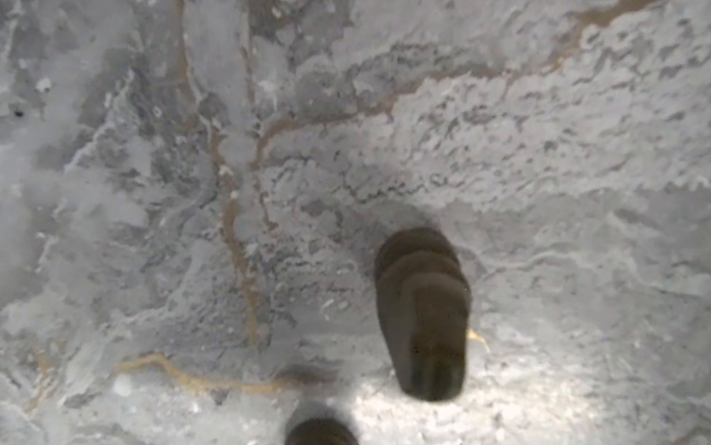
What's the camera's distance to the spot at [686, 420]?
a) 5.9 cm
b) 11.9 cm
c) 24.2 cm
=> b
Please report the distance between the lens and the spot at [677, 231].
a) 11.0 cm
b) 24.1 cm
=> a
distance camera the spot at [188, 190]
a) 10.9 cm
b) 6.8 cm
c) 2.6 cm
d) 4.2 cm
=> a
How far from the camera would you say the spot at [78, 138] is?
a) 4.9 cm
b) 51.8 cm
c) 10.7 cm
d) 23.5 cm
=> c
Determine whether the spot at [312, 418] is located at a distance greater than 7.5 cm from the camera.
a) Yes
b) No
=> a
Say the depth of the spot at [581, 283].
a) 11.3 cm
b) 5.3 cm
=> a
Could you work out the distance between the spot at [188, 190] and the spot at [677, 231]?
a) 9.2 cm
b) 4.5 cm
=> a
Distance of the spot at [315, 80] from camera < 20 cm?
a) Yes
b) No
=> a
